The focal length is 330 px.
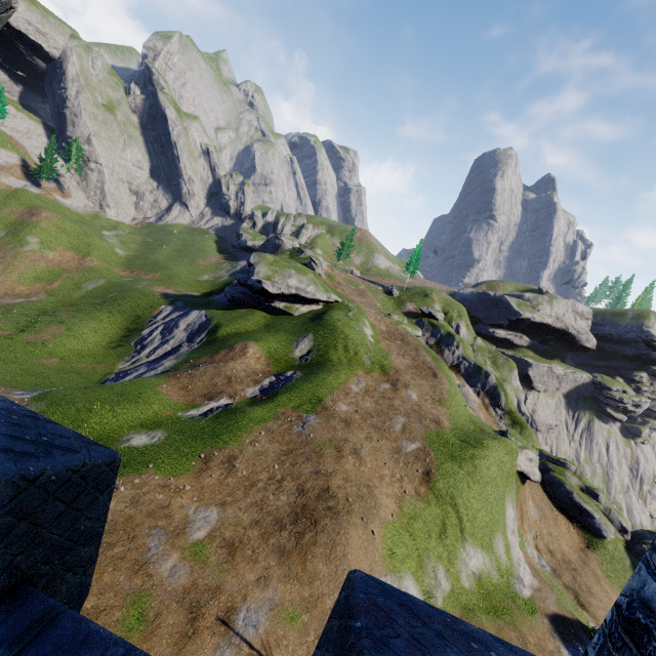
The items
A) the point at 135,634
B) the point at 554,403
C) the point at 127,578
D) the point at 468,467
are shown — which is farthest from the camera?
the point at 554,403

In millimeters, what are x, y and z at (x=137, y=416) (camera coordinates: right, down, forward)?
(-13550, 6319, 23375)

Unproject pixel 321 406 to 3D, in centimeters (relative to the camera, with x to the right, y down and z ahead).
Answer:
(-54, 637, 2666)

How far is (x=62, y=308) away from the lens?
45000 millimetres

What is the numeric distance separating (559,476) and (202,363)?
126 feet

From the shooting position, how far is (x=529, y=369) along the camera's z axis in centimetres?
6225

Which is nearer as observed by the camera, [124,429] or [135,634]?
[135,634]

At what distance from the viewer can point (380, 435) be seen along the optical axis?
2533 centimetres

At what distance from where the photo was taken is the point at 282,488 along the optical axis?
1897 centimetres

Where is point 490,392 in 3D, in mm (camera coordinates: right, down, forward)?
(21407, 8441, 43219)

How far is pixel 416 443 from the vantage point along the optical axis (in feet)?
83.3

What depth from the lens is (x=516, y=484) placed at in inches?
1138

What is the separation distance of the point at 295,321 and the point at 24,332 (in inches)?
1209

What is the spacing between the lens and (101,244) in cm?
6156

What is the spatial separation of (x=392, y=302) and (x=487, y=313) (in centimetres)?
2032

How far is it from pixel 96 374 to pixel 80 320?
12.3 metres

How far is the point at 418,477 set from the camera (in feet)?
75.3

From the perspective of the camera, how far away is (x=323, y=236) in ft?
259

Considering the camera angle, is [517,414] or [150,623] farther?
[517,414]

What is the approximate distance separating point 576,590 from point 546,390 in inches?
1829

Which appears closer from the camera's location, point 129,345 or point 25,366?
point 25,366

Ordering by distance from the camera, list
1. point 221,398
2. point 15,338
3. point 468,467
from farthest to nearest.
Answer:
1. point 15,338
2. point 221,398
3. point 468,467

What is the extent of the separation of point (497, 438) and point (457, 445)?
4967mm
